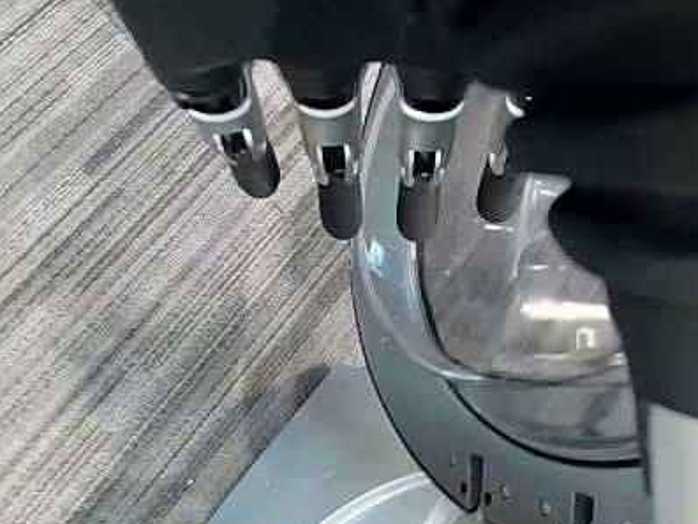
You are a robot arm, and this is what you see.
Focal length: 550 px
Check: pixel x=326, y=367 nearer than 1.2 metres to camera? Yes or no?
Yes
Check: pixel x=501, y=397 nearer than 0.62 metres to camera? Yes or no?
Yes
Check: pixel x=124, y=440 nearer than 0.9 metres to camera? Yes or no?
Yes
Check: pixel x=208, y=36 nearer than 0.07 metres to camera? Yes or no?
No
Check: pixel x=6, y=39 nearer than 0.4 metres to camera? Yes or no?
No
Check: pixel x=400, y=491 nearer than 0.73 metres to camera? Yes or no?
Yes
